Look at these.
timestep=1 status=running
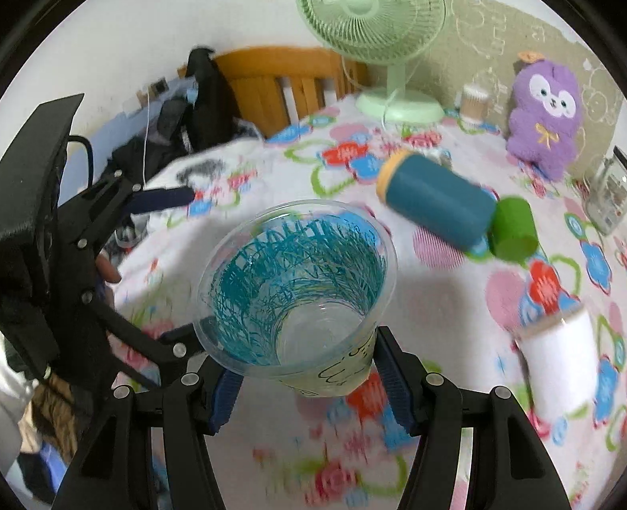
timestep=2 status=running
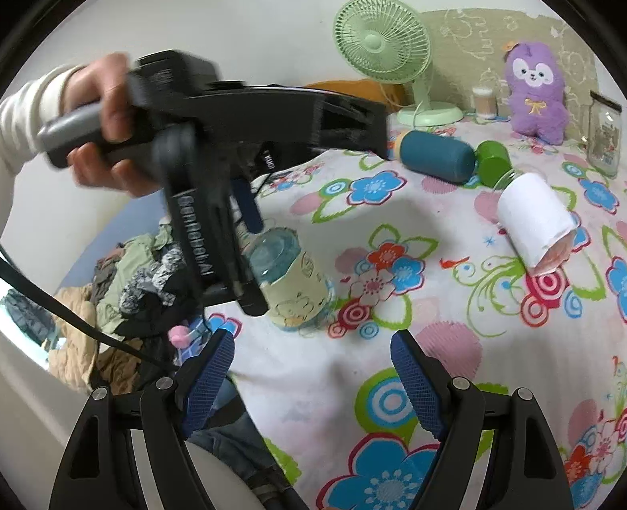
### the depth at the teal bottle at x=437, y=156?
Looking through the camera, the teal bottle at x=437, y=156 is about 27 cm away.

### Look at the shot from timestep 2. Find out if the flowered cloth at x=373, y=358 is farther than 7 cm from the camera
Yes.

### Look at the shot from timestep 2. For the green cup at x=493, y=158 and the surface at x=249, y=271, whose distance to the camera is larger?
Of the green cup at x=493, y=158 and the surface at x=249, y=271, the more remote from the camera is the green cup at x=493, y=158.

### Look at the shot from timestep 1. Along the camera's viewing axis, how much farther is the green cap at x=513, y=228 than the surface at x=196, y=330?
Behind the surface at x=196, y=330, at a greater camera distance, sits the green cap at x=513, y=228, by 9 cm.

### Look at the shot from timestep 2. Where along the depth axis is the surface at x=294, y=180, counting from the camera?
Measured from the camera, the surface at x=294, y=180 is 46 cm away.

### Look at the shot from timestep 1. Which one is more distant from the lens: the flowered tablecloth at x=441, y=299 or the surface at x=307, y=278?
Of the flowered tablecloth at x=441, y=299 and the surface at x=307, y=278, the more distant from the viewpoint is the flowered tablecloth at x=441, y=299.

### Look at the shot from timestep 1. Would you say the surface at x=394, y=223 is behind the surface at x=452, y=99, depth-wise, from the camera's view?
No.

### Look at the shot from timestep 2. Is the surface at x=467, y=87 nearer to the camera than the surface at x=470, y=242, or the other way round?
Of the surface at x=470, y=242 and the surface at x=467, y=87, the one in front from the camera's view is the surface at x=470, y=242.

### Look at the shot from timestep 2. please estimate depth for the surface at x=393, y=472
Judging by eye, the surface at x=393, y=472 is 11 cm from the camera.

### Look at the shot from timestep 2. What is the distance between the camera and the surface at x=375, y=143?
The distance between the lens and the surface at x=375, y=143 is 11 cm.

